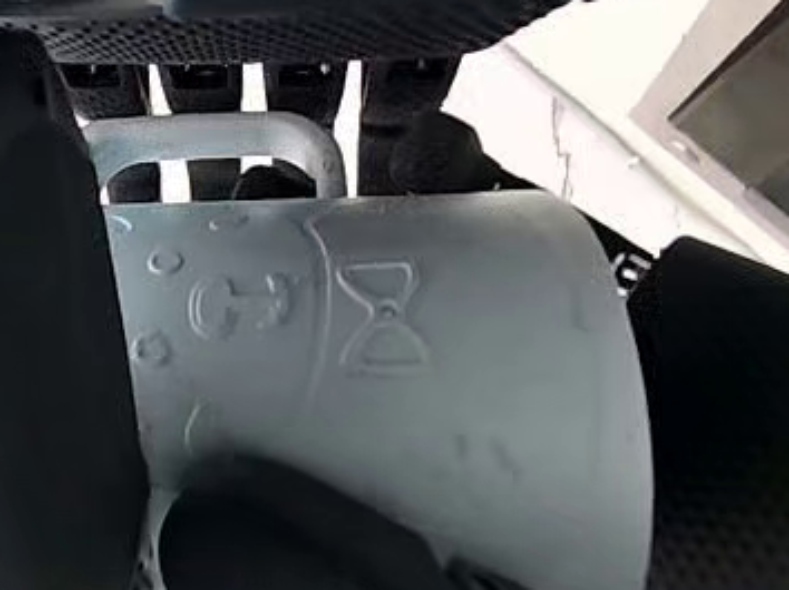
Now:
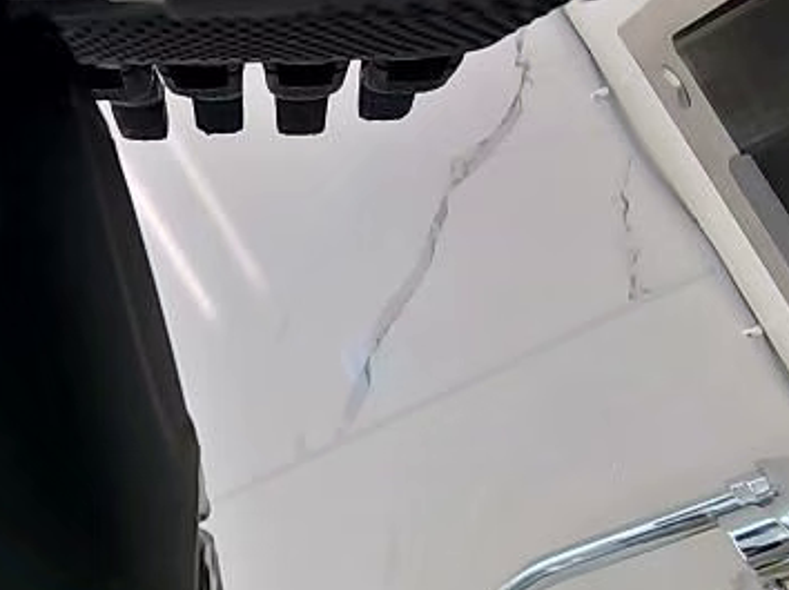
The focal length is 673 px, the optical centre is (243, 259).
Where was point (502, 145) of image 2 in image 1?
hidden
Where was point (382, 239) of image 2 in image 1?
hidden
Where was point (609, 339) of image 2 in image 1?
hidden
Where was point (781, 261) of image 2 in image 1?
out of view
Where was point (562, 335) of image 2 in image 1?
hidden
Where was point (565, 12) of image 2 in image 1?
[586, 108]
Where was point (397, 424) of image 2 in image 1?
hidden
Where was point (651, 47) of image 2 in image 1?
[656, 126]
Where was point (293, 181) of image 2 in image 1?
hidden
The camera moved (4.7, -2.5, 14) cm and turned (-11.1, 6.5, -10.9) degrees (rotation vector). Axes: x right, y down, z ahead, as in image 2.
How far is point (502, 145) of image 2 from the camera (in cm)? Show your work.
In image 1: hidden, so can't triangulate
Depth ≈ 52.0 cm
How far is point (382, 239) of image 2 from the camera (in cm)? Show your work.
In image 1: hidden, so can't triangulate
Depth ≈ 55.3 cm
